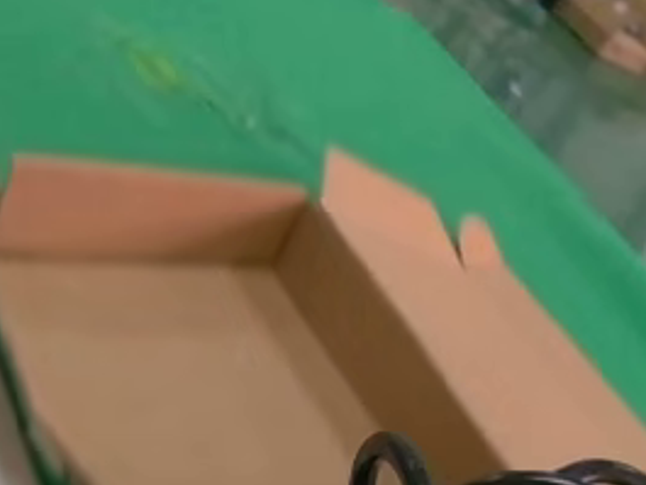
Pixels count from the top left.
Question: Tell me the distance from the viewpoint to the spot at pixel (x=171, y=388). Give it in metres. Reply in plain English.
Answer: In this image, the depth of the spot at pixel (x=171, y=388) is roughly 0.443 m.

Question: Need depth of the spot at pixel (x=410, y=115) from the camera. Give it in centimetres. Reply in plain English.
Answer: Along the camera's viewing axis, the spot at pixel (x=410, y=115) is 86.3 cm out.

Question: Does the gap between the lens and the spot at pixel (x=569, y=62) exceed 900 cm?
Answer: no

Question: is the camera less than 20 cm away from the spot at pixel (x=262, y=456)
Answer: no

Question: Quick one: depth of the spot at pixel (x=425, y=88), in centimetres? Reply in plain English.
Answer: Looking through the camera, the spot at pixel (x=425, y=88) is about 93.8 cm away.

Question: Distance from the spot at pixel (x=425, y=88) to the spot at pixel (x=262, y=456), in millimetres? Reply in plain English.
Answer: A string stretched from the spot at pixel (x=262, y=456) to the spot at pixel (x=425, y=88) would measure 574 mm.

